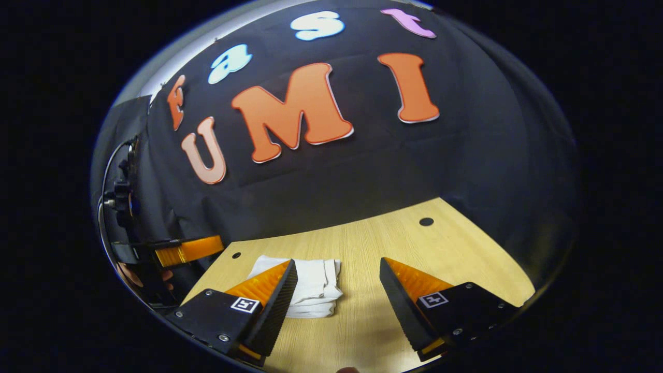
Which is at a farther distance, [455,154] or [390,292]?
[455,154]

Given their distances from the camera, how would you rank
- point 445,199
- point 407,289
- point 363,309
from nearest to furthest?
1. point 407,289
2. point 363,309
3. point 445,199

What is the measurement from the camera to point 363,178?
572mm

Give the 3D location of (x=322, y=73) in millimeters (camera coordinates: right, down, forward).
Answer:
(-30, -410, 388)

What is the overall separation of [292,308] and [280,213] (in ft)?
1.45

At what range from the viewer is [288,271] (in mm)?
119

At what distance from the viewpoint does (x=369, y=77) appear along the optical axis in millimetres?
396

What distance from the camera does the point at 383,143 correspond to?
0.51m

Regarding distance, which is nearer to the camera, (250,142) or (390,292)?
(390,292)

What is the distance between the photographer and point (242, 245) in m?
0.73

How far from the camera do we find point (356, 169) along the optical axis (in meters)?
0.55

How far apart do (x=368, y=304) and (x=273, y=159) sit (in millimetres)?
558

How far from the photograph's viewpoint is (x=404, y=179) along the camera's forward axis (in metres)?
0.57

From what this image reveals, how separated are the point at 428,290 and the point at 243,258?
0.75m

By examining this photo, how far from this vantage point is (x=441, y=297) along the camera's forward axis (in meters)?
0.06

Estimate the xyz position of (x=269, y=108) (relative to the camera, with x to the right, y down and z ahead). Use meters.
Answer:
(-0.202, -0.299, 0.443)

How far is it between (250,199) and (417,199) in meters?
0.69

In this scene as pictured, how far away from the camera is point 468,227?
371 millimetres

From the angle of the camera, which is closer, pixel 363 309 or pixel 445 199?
pixel 363 309

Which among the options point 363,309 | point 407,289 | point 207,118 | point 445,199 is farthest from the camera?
point 445,199

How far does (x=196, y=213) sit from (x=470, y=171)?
138.7 cm

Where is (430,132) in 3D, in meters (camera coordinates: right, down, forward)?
(0.344, -0.233, 0.477)

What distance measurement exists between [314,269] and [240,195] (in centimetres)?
46.3
